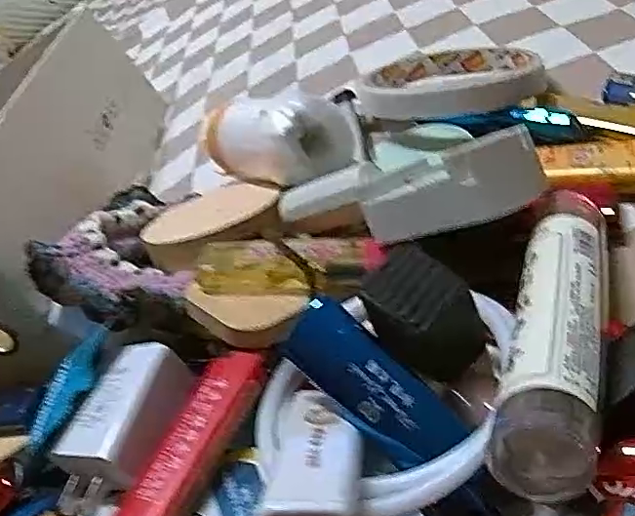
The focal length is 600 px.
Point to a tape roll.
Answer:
[451,79]

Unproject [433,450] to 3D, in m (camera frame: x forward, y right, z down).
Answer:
(0.150, 0.031, 0.048)

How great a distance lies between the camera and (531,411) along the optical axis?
0.116 metres

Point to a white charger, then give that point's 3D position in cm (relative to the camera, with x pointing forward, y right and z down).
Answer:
(118, 407), at (18.0, -6.3, 4.7)

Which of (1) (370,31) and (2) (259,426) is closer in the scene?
(2) (259,426)

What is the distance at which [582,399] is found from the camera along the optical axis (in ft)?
0.377

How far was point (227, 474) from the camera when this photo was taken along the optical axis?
0.170 metres

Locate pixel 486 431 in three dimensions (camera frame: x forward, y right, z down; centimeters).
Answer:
(14.2, 4.3, 4.0)

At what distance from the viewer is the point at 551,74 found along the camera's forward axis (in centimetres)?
27.2

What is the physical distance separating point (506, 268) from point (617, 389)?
64 mm

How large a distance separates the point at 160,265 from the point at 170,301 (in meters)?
0.041

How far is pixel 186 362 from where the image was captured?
22.2cm

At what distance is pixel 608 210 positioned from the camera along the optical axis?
0.648ft

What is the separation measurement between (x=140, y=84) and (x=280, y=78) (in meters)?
0.135

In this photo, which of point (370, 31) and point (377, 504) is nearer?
point (377, 504)

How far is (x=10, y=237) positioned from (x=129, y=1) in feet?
2.555

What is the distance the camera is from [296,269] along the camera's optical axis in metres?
0.203

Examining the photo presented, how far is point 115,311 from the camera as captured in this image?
0.735 feet

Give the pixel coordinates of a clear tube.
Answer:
[559,348]
